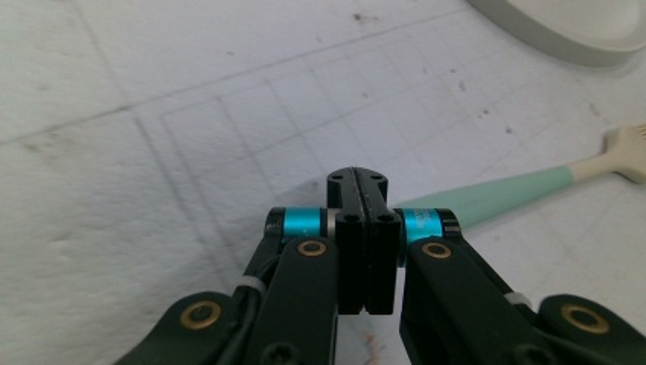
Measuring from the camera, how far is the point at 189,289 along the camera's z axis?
0.090m

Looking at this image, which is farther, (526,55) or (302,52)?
(526,55)

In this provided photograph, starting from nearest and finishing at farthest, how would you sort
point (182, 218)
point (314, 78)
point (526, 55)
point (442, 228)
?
point (442, 228)
point (182, 218)
point (314, 78)
point (526, 55)

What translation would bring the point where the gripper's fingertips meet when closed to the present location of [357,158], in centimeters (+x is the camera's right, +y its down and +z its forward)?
(0.3, -1.6, 1.0)

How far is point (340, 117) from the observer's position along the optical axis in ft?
0.418

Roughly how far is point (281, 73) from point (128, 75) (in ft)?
0.169

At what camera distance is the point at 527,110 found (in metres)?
0.167

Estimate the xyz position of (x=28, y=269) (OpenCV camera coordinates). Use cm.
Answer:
(-7.2, 2.1, 8.0)

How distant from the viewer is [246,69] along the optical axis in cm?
12.2

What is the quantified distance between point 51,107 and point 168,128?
0.032m

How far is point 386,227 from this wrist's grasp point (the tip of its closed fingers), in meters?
0.045

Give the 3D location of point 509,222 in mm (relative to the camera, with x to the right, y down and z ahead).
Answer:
(76, 17, 135)

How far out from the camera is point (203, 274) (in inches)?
3.63

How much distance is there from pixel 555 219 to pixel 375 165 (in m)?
0.087

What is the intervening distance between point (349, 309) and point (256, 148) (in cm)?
6.1

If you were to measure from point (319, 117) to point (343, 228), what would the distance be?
0.066m

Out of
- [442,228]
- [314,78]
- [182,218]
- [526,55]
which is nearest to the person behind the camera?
[442,228]

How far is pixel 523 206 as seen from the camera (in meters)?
0.141

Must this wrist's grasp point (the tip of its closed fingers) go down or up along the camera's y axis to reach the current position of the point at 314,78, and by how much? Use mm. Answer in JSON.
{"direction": "up", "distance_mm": 49}

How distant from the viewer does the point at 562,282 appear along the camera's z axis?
132 mm

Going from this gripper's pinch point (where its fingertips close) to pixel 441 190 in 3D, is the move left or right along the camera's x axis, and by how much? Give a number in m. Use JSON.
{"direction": "right", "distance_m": 0.037}

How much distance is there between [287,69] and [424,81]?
64 millimetres

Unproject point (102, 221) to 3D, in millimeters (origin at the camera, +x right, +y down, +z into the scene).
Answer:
(-60, 11, 89)

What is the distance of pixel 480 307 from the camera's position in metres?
0.050

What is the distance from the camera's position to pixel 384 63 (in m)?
0.147

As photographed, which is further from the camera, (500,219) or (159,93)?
(500,219)
